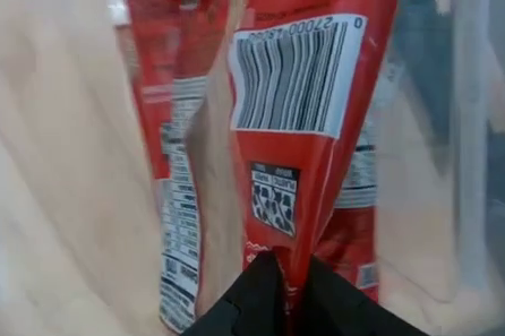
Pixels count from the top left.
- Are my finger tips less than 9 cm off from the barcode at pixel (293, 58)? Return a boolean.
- true
